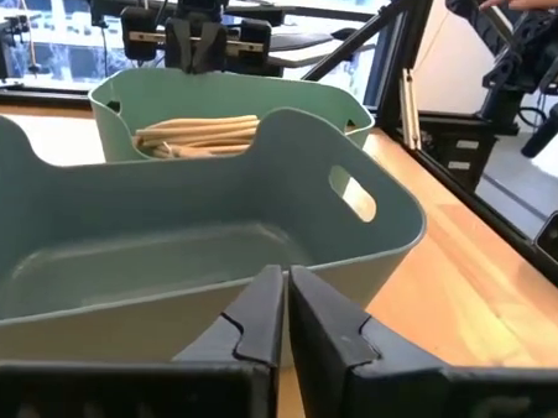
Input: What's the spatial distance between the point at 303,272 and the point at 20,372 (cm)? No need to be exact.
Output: 7cm.
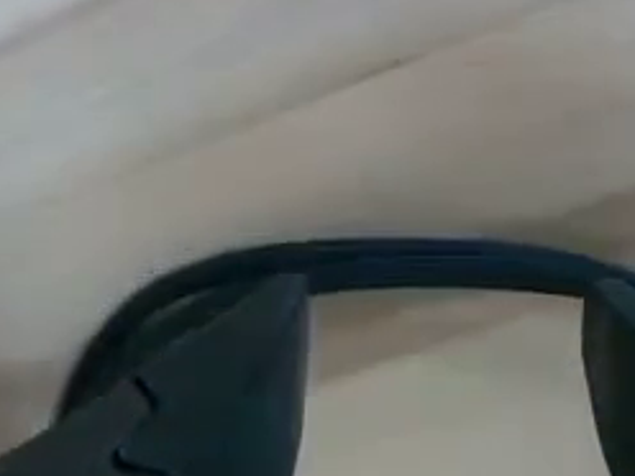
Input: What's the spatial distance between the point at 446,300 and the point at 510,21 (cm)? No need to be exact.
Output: 5cm.
